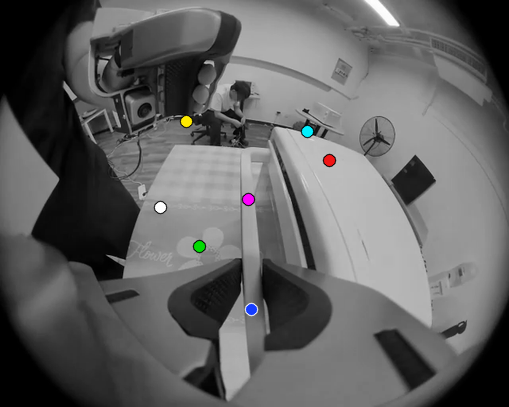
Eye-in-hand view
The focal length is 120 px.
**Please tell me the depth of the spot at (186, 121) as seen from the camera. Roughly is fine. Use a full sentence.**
The spot at (186, 121) sits 221 centimetres from the camera.

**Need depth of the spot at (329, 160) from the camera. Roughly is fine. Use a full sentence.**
Looking through the camera, the spot at (329, 160) is about 15 centimetres away.

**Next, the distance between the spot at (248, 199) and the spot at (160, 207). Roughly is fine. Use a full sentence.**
The direct distance between the spot at (248, 199) and the spot at (160, 207) works out to 37 centimetres.

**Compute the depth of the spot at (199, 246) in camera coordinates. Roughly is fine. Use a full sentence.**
The spot at (199, 246) lies at roughly 30 centimetres from the camera.

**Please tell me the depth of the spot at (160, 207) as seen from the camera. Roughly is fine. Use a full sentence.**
The distance between the lens and the spot at (160, 207) is 33 centimetres.

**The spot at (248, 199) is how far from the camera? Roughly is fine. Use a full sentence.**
The spot at (248, 199) appears at a camera distance of 13 centimetres.

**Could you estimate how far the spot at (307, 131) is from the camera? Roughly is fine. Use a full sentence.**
Measured from the camera, the spot at (307, 131) is 264 centimetres away.

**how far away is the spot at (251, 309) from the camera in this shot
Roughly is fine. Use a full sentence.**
The spot at (251, 309) sits 9 centimetres from the camera.

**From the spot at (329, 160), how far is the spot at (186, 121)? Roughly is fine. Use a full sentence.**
The segment joining the spot at (329, 160) and the spot at (186, 121) has a length of 321 centimetres.

